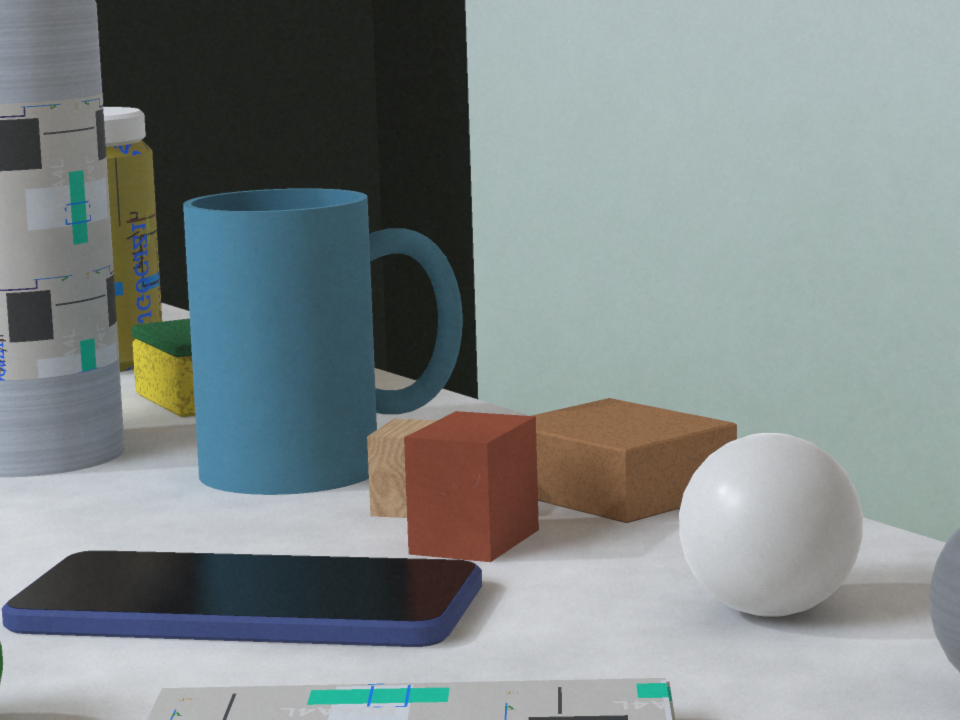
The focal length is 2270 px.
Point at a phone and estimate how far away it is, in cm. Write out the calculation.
Pixel: (248, 598)
Endpoints: (19, 592), (469, 604)
Apparent span = sqrt((469 - 19)^2 + (604 - 592)^2) = 450 px
True span: about 14.5 cm
Depth = focal length * true span / apparent span = 2270 * 14.5 / 450 = 73.1 cm
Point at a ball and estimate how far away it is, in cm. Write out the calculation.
Pixel: (771, 524)
Endpoints: (679, 525), (862, 525)
Apparent span = 862 - 679 = 183 px
True span: about 5.5 cm
Depth = focal length * true span / apparent span = 2270 * 5.5 / 183 = 68.2 cm
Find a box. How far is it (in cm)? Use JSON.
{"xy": [622, 457], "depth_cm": 81.4}
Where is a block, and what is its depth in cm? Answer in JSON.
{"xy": [471, 485], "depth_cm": 77.3}
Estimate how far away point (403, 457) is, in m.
0.83
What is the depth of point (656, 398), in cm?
145.1
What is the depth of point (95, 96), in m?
0.92
